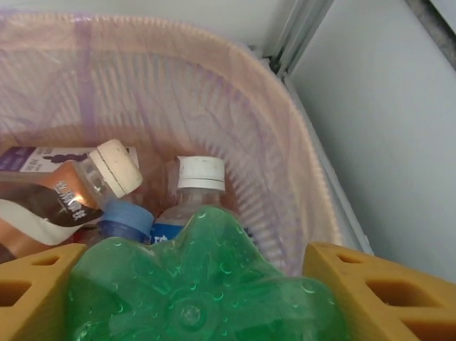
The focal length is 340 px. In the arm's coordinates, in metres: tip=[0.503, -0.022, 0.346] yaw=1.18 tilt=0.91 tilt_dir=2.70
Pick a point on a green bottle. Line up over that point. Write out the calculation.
Green bottle: pixel (194, 292)
Spot straight below the gripper: (197, 260)
Gap right in the picture ≈ -0.002 m
Gap up in the picture ≈ -0.009 m
Picture right, in the arm's axes = (cos(yaw), sin(yaw)) = (cos(1.18), sin(1.18)) = (0.381, 0.925)
Picture up, in the arm's axes = (-sin(yaw), cos(yaw)) = (-0.925, 0.381)
Move = gap right * picture right + gap up * picture up = -0.002 * (0.381, 0.925) + (-0.009) * (-0.925, 0.381) = (0.008, -0.005) m
Target = tip + move = (0.503, -0.022) + (0.008, -0.005) = (0.511, -0.027) m
Distance to move = sqrt(0.008^2 + (-0.005)^2) = 0.009 m
Lined up to begin with (within 0.02 m)? 0.009 < 0.02, so yes
